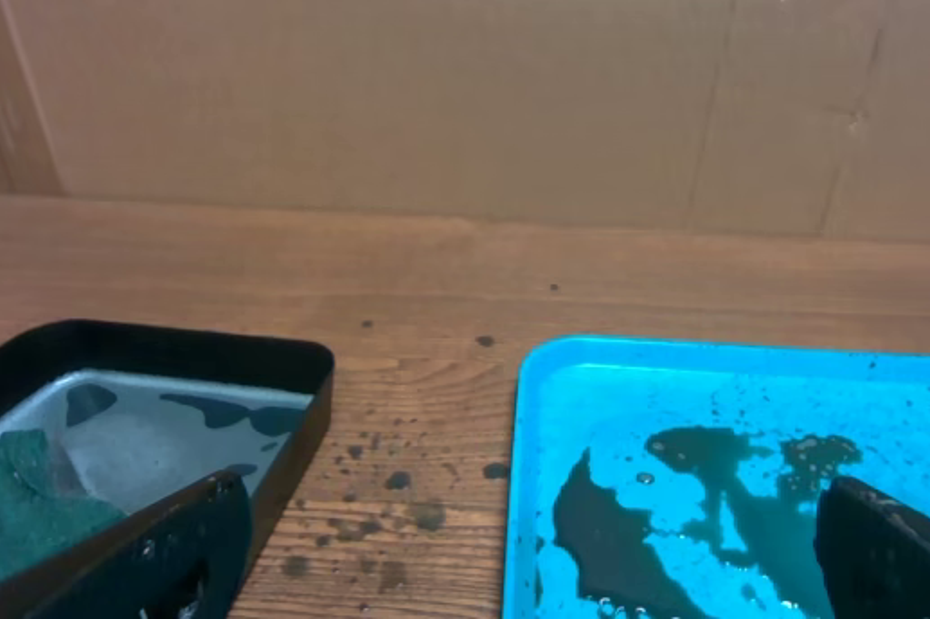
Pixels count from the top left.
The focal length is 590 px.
**sideways move needed to align with the tray at (162, 405)? Tell me briefly.**
Looks like 22 cm left.

**In end-effector terms, how much left/right and up/down until the tool tip points at the green sponge? Answer in a sentence.**
Move 21 cm left and 12 cm down.

**Given the gripper's current pointing direction, how far ahead of the fingertips is the tray at (162, 405)? Tell me briefly.**
Around 20 cm forward.

**Tell me whether the jaws would still fall short of the green sponge once pushed 5 cm along their axis.**
Yes

